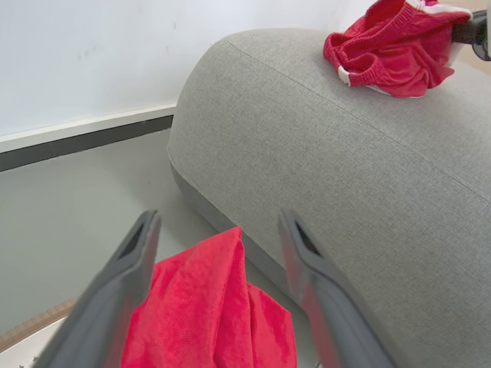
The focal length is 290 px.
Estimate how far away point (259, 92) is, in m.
0.37
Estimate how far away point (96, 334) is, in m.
0.06
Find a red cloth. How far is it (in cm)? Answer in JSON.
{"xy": [392, 48], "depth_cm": 31.5}
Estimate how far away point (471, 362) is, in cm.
30.1
